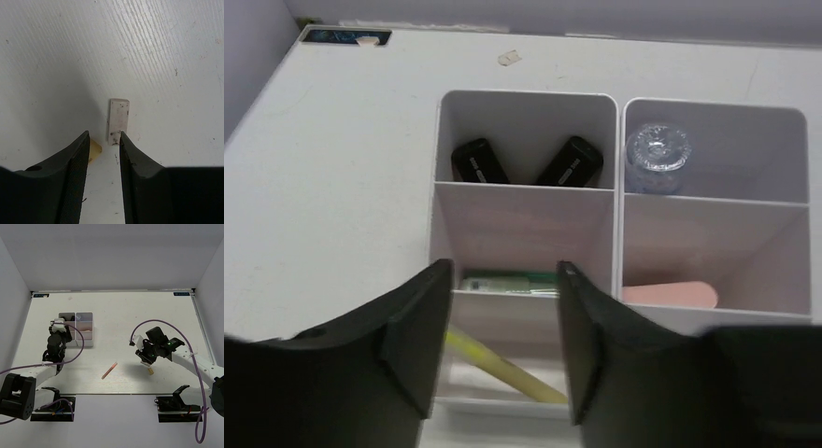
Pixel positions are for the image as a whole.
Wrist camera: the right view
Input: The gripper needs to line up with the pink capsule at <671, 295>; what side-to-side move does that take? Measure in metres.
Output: Just about 0.104 metres right.
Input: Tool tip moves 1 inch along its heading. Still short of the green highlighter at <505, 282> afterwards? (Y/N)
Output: Y
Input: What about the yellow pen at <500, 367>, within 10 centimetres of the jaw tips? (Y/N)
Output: Y
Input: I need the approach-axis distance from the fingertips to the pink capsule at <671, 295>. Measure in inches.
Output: 1.3 inches along the approach axis.
